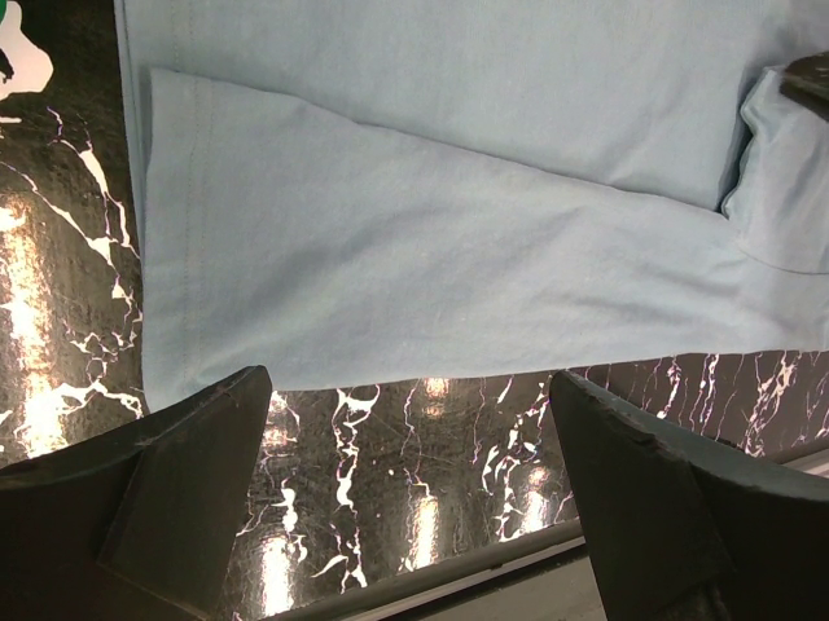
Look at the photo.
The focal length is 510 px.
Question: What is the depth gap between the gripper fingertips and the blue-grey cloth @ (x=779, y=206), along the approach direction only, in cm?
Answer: around 27.2 cm

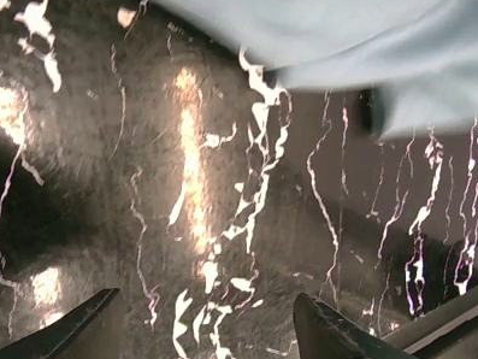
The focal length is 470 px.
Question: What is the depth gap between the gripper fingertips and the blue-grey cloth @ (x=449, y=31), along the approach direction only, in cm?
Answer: around 16.7 cm

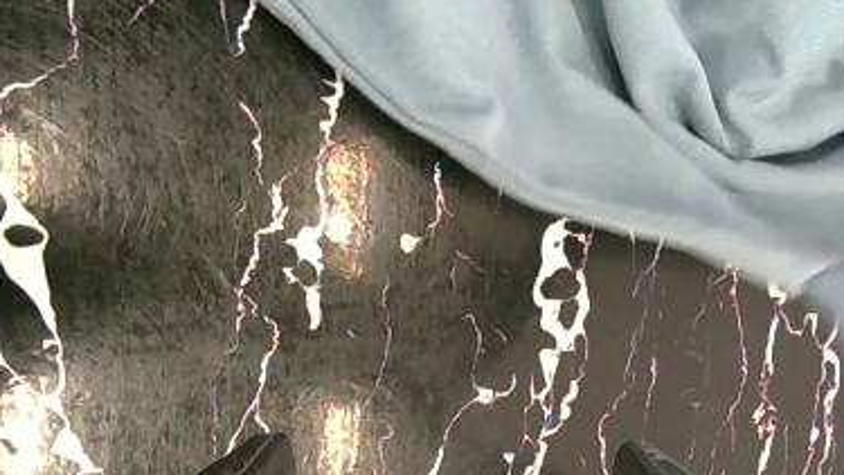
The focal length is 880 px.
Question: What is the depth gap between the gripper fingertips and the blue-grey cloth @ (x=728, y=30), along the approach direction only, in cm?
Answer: around 17.2 cm

